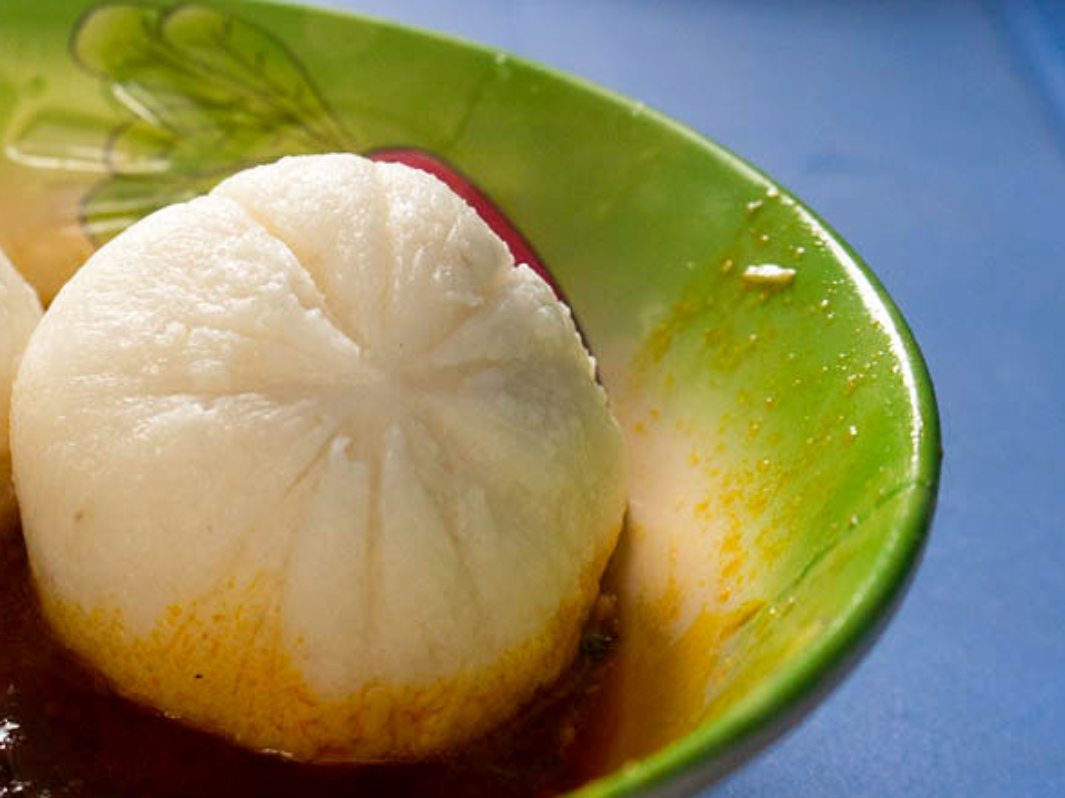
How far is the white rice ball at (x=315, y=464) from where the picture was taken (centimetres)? 34
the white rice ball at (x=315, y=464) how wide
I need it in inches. 3
